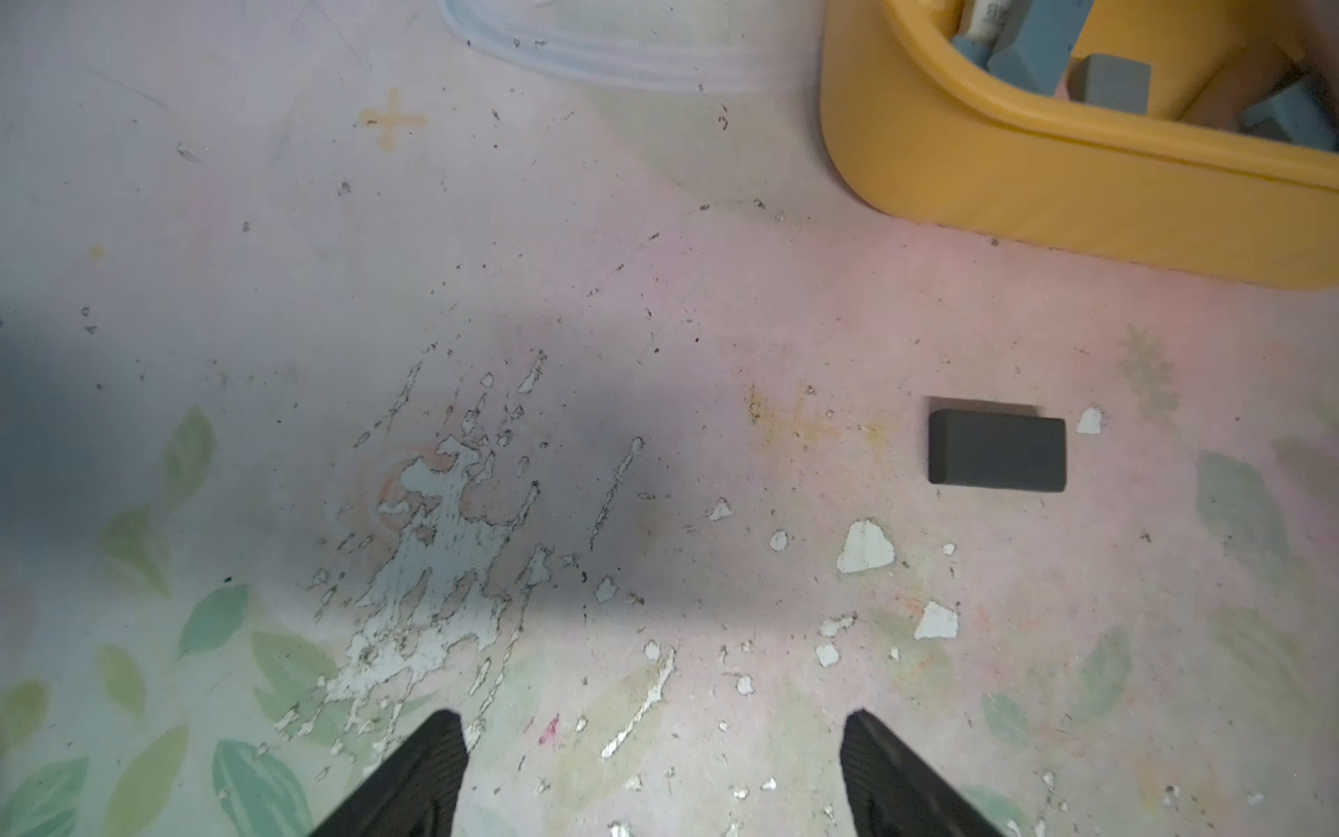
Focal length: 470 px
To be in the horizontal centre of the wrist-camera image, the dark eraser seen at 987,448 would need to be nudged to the left.
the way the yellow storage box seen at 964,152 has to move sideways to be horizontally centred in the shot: left.
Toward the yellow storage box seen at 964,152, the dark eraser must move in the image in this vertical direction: up.
